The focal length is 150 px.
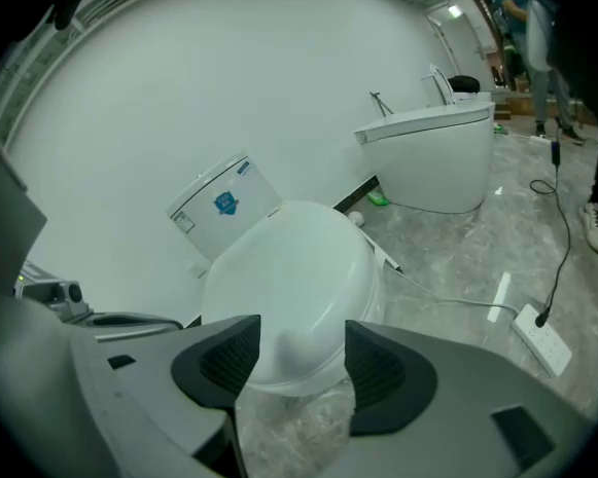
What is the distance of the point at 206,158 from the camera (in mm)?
734

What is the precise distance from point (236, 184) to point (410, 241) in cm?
76.7

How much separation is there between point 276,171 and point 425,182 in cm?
81.0

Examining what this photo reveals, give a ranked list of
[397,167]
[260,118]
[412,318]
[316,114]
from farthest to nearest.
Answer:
[316,114] > [260,118] > [397,167] > [412,318]

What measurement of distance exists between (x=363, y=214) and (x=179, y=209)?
1003 millimetres

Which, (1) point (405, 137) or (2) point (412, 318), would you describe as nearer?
(2) point (412, 318)

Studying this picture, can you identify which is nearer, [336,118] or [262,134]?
[262,134]

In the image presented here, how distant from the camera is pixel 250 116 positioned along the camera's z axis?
0.75 metres

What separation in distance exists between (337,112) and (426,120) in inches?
28.16

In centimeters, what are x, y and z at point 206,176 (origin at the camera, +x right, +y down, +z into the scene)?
(-29.3, -20.0, 43.7)

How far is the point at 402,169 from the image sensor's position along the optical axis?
0.66 metres

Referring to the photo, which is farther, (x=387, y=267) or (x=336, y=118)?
(x=336, y=118)

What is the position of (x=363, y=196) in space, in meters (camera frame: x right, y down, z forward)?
(0.519, -0.343, 1.174)

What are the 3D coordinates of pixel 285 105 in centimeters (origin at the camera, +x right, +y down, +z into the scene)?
(-8.7, -82.7, 79.6)

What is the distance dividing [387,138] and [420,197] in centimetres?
35.4

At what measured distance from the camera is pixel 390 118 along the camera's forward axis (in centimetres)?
67.0

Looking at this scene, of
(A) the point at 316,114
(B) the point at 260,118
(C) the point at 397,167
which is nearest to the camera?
(C) the point at 397,167

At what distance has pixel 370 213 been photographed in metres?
0.97

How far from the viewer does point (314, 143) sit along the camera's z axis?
0.93 m

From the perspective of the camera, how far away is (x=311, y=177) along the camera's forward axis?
987mm

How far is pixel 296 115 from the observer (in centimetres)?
83.9

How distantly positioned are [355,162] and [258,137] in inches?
28.12

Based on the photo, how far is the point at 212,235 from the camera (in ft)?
1.58
